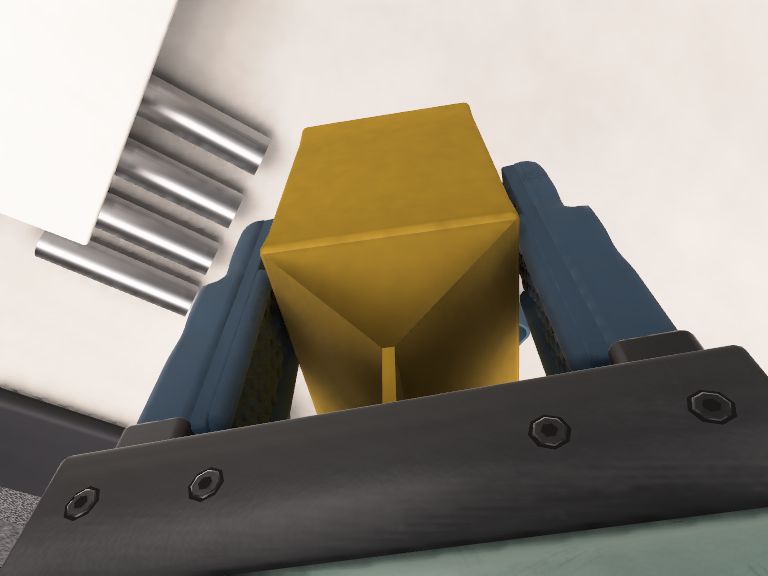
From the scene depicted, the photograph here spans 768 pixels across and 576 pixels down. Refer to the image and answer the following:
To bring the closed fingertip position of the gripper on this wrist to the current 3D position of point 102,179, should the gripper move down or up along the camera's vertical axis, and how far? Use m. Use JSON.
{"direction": "up", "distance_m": 0.046}

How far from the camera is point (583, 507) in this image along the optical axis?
0.052 metres

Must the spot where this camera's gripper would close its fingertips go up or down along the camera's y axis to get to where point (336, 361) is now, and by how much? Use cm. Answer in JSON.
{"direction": "down", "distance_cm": 3.2}

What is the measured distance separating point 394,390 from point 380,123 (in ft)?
0.383

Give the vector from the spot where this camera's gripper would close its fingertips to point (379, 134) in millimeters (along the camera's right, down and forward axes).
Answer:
(-5, -32, 8)

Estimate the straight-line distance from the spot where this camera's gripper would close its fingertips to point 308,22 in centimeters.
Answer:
23.2

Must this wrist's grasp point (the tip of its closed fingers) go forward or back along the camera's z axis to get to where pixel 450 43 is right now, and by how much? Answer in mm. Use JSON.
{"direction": "forward", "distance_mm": 176}

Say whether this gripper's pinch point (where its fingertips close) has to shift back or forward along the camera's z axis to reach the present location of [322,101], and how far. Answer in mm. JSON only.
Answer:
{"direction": "forward", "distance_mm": 198}

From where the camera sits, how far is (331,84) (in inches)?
13.53

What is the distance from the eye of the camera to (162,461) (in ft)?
0.231

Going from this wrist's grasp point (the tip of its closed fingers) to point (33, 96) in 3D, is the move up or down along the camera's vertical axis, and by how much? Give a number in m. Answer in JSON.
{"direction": "up", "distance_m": 0.084}

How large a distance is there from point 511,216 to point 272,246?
0.053 meters

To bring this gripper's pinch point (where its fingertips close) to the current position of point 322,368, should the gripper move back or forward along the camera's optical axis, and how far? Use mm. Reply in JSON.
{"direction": "back", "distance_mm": 33}

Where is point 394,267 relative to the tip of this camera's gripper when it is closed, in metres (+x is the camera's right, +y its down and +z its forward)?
(-0.001, 0.012, -0.044)

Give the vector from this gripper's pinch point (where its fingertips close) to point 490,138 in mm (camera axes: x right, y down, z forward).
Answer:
(73, -91, 214)

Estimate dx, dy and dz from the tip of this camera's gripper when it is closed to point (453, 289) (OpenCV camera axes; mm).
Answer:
(9, 16, -58)

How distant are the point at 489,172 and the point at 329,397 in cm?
6.9

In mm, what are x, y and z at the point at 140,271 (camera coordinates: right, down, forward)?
(-195, -13, 411)

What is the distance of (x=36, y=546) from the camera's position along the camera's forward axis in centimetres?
6.4

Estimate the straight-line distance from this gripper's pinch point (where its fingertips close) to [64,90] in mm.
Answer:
224
